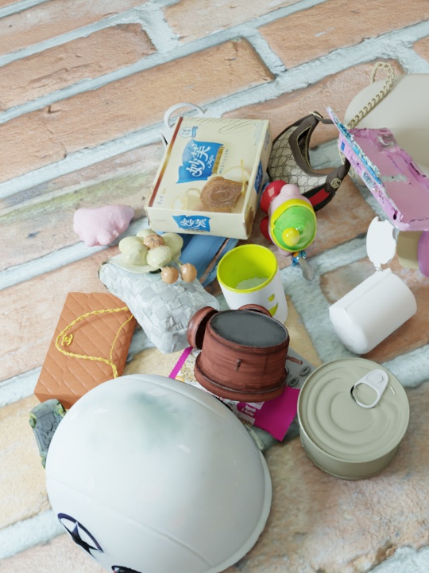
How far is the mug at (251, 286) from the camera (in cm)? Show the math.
Edges: (228, 251), (284, 324)
True size ≈ 12.6 cm
Size in the image = √((284 − 228)² + (324 − 251)²) = 92 px
Focal length ≈ 730 px
Depth = focal length × true size / size in the image = 730 × 12.6 / 92 = 100.0 cm
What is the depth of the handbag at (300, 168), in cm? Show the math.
Edges: (316, 111), (270, 181)
True size ≈ 13.1 cm
Size in the image = √((316 − 270)² + (181 − 111)²) = 84 px
Depth = focal length × true size / size in the image = 730 × 13.1 / 84 = 113.8 cm
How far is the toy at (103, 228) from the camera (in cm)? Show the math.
Edges: (72, 222), (134, 216)
True size ≈ 10.1 cm
Size in the image = √((134 − 72)² + (222 − 216)²) = 62 px
Depth = focal length × true size / size in the image = 730 × 10.1 / 62 = 118.9 cm
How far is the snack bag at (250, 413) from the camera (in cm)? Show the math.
Edges: (183, 351), (295, 416)
True size ≈ 17.0 cm
Size in the image = √((295 − 183)² + (416 − 351)²) = 129 px
Depth = focal length × true size / size in the image = 730 × 17.0 / 129 = 96.2 cm
